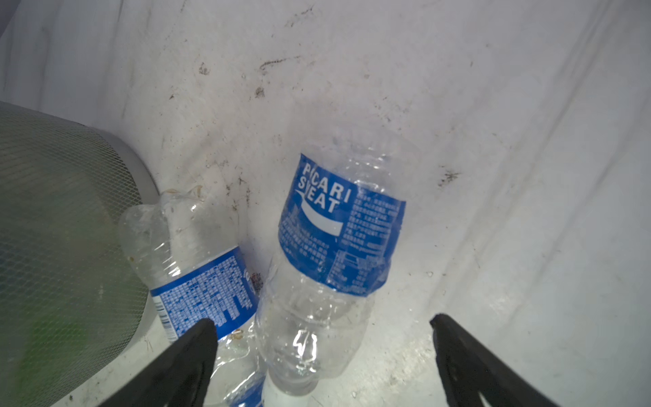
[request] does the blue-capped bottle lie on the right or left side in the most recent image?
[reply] left
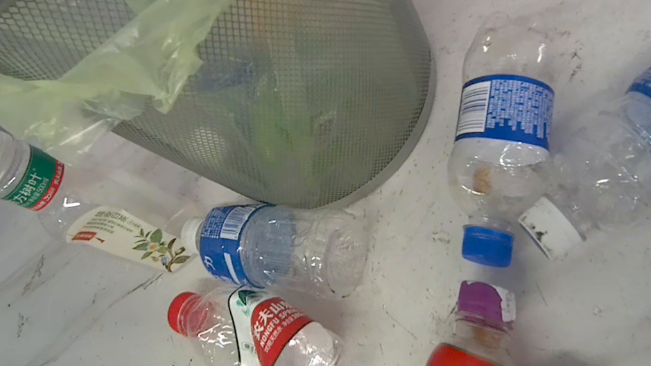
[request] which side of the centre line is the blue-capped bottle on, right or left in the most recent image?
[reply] right
